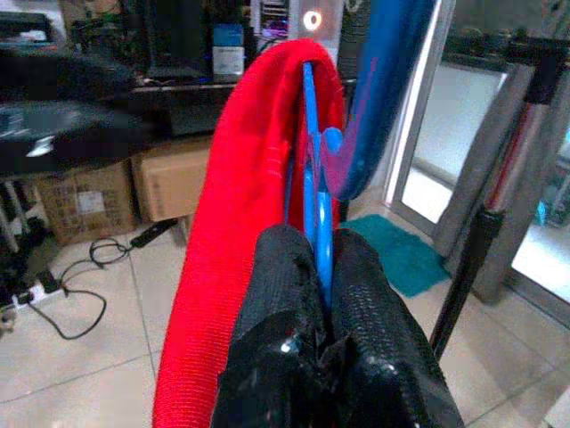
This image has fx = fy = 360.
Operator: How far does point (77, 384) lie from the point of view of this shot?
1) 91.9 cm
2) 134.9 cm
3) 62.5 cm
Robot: 1
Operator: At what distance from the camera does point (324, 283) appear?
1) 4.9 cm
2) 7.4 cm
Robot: 2
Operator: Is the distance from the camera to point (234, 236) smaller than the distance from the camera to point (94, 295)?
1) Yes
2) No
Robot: 1
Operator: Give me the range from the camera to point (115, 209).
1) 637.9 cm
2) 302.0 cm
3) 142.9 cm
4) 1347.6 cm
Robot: 3
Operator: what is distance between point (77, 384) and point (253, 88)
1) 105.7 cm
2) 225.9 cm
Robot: 1
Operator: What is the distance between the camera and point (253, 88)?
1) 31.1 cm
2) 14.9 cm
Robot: 2
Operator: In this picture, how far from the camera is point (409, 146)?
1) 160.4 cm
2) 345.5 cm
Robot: 1
